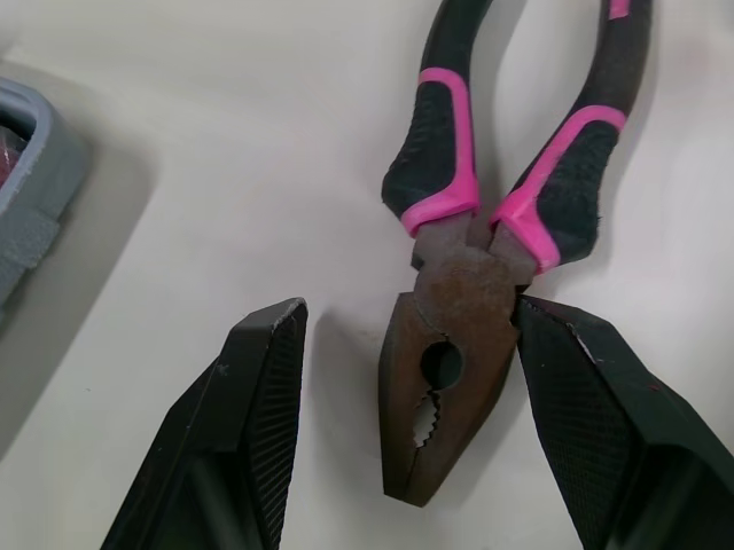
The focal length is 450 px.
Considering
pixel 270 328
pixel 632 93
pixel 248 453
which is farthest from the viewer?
pixel 632 93

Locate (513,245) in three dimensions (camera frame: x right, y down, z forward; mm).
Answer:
(30, -6, 96)

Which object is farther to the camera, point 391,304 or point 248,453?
point 391,304

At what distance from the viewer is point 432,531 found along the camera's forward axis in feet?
0.308

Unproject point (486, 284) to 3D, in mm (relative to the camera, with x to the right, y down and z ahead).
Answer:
(23, 2, 91)

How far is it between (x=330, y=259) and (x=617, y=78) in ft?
0.267

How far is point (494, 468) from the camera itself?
97mm

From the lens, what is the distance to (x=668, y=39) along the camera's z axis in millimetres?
122

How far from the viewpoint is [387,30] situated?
13.3 cm

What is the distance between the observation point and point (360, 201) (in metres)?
0.118

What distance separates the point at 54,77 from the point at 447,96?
0.402 ft

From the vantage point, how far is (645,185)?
0.113m

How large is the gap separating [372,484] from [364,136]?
0.287 feet

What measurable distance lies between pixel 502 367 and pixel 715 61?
0.104 m

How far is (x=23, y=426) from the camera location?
11.0cm

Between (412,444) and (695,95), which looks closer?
(412,444)

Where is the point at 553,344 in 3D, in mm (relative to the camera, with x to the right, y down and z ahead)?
(34, 13, 84)

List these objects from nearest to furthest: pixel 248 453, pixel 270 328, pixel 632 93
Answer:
pixel 248 453, pixel 270 328, pixel 632 93

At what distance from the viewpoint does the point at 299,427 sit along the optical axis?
102 mm

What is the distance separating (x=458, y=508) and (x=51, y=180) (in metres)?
0.127

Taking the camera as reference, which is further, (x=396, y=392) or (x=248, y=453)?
(x=396, y=392)

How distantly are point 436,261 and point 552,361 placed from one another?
3.0 centimetres

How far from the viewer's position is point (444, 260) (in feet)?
0.311
